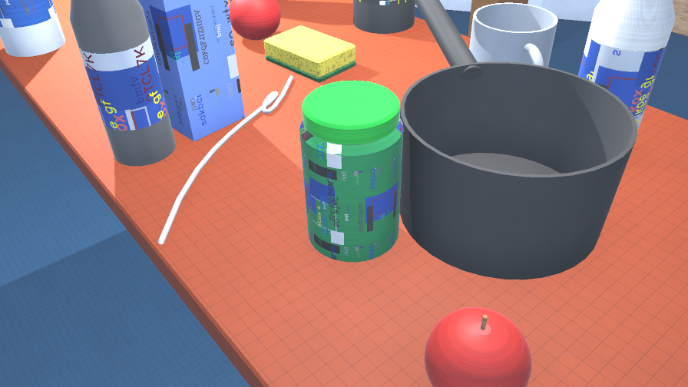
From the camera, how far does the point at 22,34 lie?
0.74 metres

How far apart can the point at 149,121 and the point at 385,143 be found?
0.26 m

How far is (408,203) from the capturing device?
446mm

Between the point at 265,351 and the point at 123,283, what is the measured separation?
1.16 meters

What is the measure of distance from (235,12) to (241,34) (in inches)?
1.22

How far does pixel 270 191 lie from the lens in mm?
511

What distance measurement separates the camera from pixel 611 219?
470mm

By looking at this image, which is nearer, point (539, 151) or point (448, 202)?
point (448, 202)

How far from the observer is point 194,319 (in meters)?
1.32

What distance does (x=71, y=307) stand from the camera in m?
1.36

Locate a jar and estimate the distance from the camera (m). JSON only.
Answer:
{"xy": [352, 169], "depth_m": 0.376}

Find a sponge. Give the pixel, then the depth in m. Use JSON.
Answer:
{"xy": [310, 53], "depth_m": 0.677}

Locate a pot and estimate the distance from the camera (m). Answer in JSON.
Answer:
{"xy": [510, 139], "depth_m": 0.530}

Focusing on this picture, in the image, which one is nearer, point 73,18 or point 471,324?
point 471,324

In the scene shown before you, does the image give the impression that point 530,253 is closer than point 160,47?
Yes

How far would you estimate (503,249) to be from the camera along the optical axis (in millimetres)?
401

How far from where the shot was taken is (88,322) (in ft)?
4.33

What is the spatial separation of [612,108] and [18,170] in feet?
6.10

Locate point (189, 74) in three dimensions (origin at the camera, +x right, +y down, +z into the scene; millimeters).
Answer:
(-147, -113, 541)

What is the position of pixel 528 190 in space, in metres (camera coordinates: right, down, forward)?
(0.119, -0.002, 0.366)
